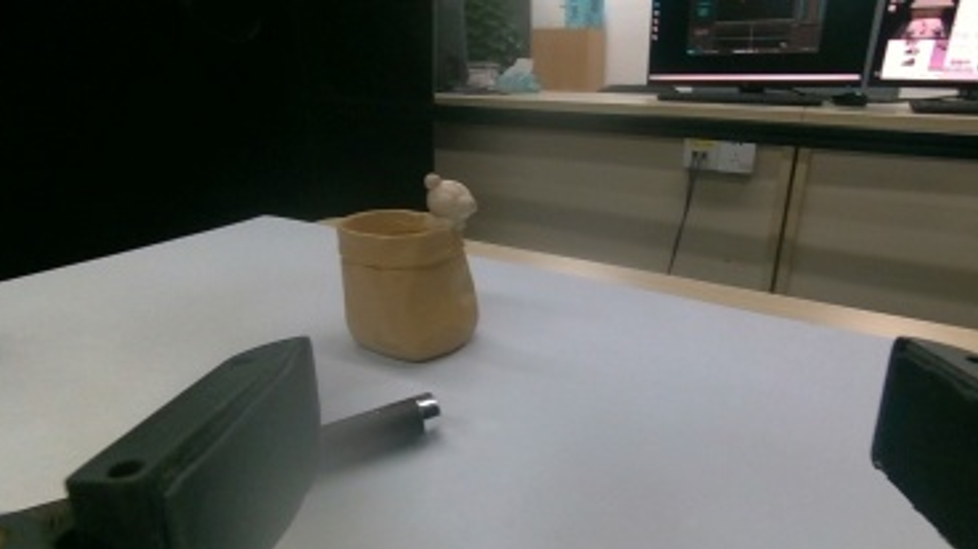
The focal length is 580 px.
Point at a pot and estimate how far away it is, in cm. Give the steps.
Location: (409, 282)
Edges: (343, 271), (471, 268)
Apparent span = √((471 - 343)² + (271 - 268)²) = 128 px
Physical span ≈ 7.6 cm
Distance from the camera = focal length × physical span / apparent span = 580 × 7.6 / 128 = 34.4 cm
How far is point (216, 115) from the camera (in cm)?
99.4
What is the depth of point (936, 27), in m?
1.399
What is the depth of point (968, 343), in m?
0.443
